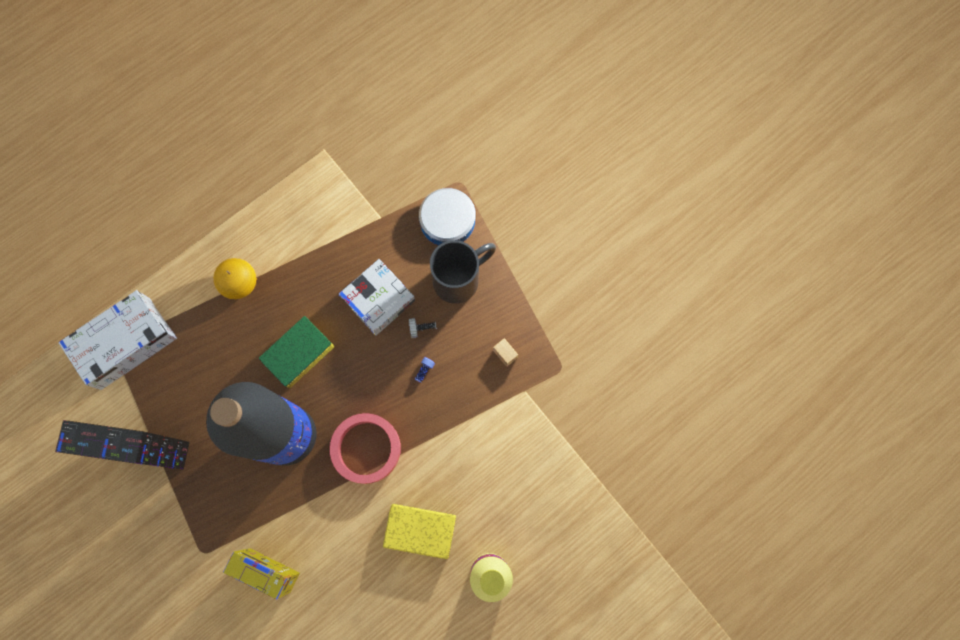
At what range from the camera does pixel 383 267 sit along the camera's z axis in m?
1.227

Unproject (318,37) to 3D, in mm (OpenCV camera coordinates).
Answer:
(-398, -696, 2025)

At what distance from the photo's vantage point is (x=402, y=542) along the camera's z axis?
1.145 meters

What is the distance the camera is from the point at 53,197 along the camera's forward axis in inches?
75.81

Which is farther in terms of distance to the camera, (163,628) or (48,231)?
(48,231)

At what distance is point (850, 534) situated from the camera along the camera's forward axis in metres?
1.779

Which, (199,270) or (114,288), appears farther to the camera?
(114,288)

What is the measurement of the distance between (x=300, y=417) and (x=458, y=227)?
1.203 ft

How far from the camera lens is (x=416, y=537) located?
3.763ft

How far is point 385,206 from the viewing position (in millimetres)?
1930

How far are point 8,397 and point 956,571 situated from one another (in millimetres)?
1852

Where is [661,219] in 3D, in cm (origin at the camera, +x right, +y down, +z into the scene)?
(42.6, -23.6, 193.2)

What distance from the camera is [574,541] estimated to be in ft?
3.848

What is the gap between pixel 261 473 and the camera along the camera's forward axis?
118.8 centimetres

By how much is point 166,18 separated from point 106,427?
1.372m

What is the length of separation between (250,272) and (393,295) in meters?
0.212

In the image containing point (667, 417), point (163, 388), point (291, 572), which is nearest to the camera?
point (291, 572)
